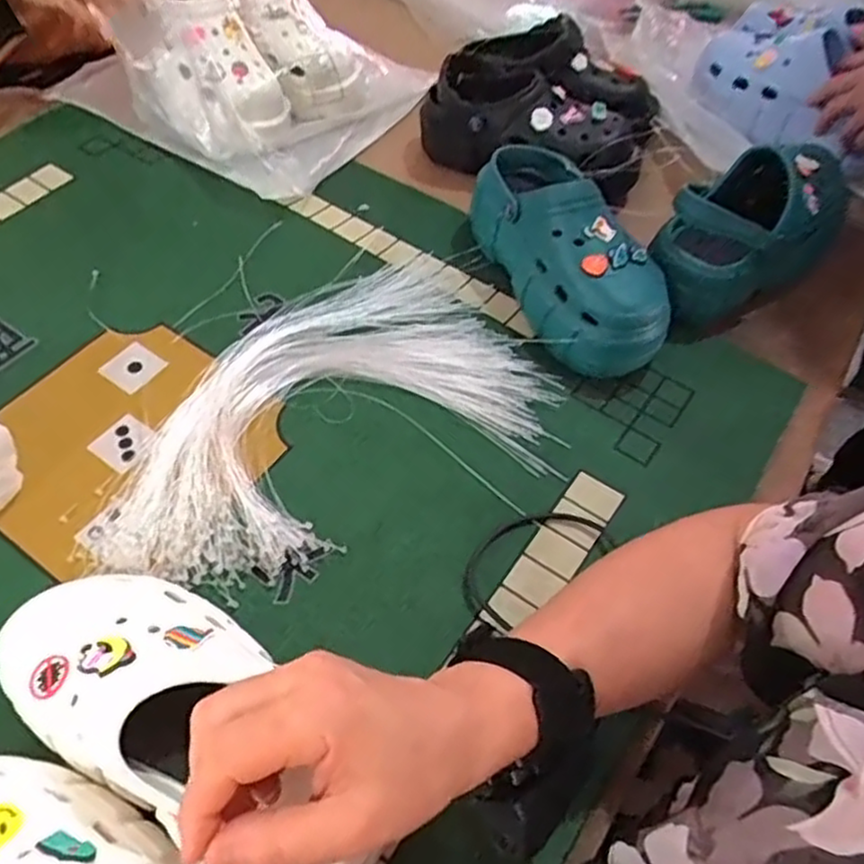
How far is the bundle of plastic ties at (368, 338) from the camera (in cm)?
57.6
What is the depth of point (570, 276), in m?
0.606
